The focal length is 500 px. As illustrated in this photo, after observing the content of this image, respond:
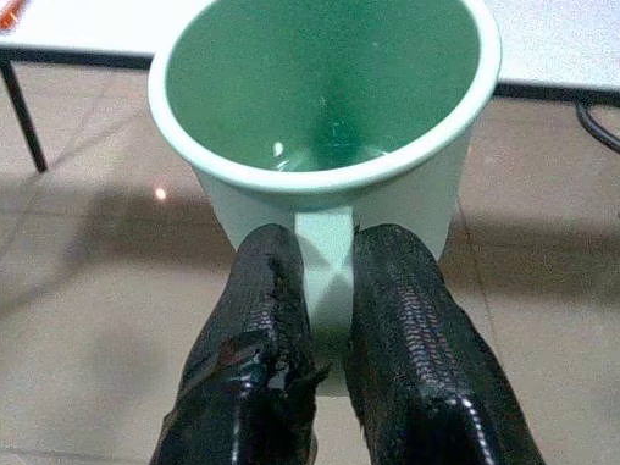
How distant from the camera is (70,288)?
967 millimetres

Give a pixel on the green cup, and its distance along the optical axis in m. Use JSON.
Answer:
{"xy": [326, 105], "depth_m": 0.164}

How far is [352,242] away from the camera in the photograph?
0.297 feet

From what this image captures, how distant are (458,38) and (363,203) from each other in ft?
0.16

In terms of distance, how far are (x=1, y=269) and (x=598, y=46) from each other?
106.1cm

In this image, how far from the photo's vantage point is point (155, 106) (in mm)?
105

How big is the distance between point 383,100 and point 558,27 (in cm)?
32.5

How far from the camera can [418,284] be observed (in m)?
0.07

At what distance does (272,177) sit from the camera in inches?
3.54

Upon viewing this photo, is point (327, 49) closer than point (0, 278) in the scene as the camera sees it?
Yes

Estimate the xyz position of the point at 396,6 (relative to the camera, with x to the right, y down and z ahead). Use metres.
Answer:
(0.022, -0.058, 0.126)

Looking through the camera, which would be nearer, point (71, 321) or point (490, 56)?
point (490, 56)

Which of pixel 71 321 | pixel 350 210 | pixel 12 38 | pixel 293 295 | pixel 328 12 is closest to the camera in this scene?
pixel 293 295

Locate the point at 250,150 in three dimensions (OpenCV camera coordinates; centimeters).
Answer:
(-2.0, -2.7, 16.2)

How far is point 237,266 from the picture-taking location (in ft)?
0.27

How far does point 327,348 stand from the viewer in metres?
0.09

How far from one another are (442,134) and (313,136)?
0.284 ft

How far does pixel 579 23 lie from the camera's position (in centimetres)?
40.0
